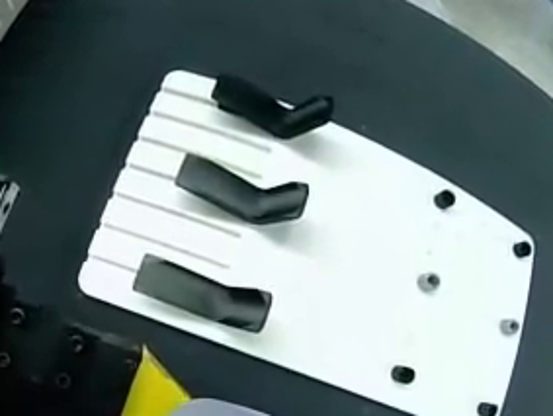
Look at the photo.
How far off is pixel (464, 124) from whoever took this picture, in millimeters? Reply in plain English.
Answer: Looking through the camera, pixel (464, 124) is about 319 millimeters away.
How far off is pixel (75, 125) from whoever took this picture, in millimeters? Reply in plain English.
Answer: Looking through the camera, pixel (75, 125) is about 250 millimeters away.
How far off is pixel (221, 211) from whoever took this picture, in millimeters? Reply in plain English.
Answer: Looking through the camera, pixel (221, 211) is about 241 millimeters away.
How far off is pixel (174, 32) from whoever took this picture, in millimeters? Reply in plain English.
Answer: Looking through the camera, pixel (174, 32) is about 289 millimeters away.
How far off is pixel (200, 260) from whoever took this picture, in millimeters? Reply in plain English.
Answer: Looking through the camera, pixel (200, 260) is about 230 millimeters away.
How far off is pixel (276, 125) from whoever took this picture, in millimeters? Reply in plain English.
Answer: Looking through the camera, pixel (276, 125) is about 252 millimeters away.
